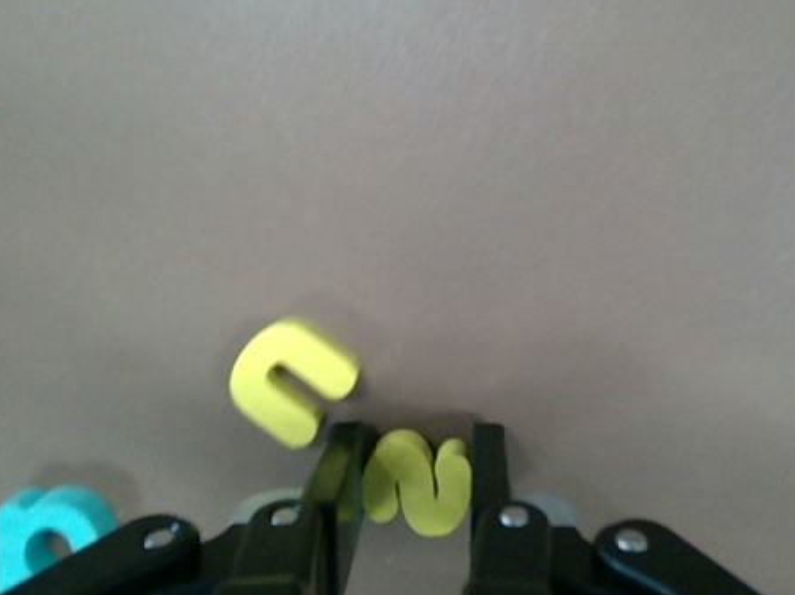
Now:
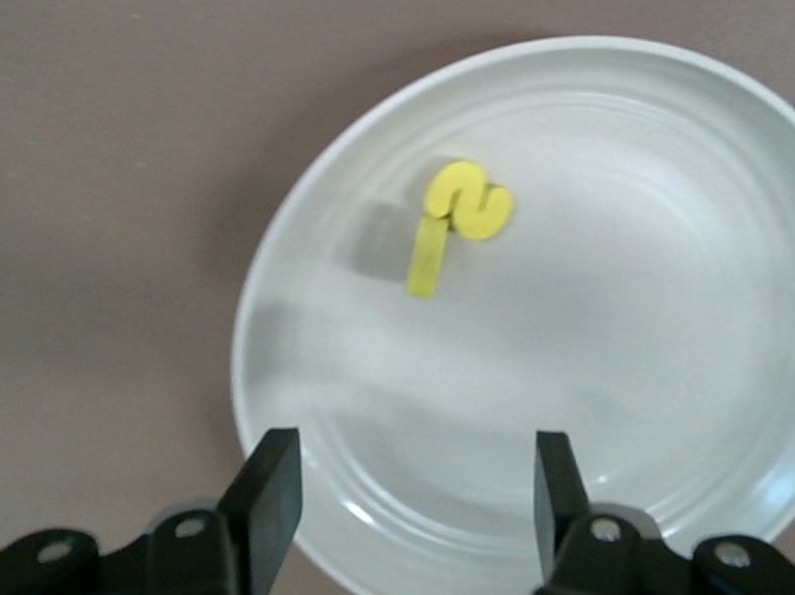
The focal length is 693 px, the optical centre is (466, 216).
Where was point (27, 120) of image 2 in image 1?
[787, 231]
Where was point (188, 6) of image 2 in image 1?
out of view
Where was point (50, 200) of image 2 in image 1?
[789, 331]
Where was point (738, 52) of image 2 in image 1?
out of view
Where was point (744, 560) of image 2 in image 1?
on the gripper
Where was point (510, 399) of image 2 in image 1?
out of view
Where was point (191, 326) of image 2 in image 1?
out of view
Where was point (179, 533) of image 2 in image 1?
on the gripper
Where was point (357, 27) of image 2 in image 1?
out of view
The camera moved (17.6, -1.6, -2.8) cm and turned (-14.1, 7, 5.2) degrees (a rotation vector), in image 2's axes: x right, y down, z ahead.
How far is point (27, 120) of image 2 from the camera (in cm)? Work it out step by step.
Match in image 1: (787, 231)
Lens distortion: small
Corrected for the turn = (787, 231) rotated by (14.1, -7, -5.2) degrees = (689, 36)
Disparity in x = 689 - 27 = 662 px
Pixels from centre = 689 - 466 = 223 px
Depth = (focal length × move right - pixels from centre × move ahead) / disparity = (693 × 17.6 - 223 × (-2.8)) / 662 = (12196.8 - (-624.4)) / 662 = 12821.2 / 662 = 19.4 cm
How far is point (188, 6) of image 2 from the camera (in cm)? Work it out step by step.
Match in image 1: out of view, so can't triangulate
Depth by eye ≈ 18.9 cm
